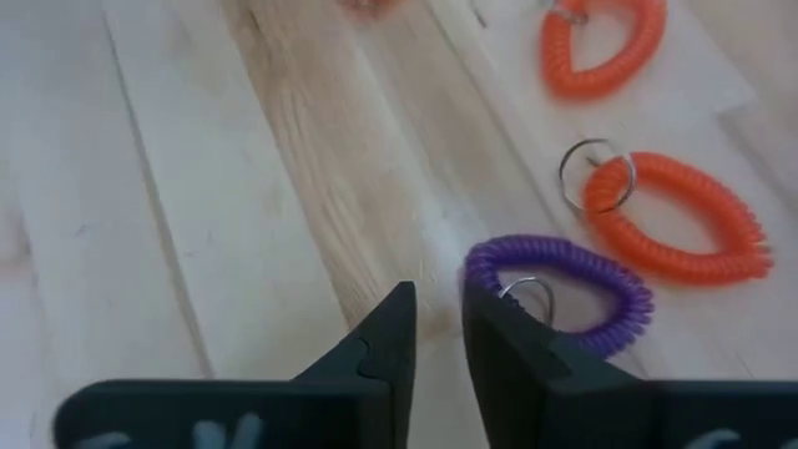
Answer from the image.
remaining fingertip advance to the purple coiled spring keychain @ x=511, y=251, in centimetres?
~2.3 centimetres.
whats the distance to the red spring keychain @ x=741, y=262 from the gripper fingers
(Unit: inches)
~4.0 inches.
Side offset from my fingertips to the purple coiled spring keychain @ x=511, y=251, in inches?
1.0 inches right.
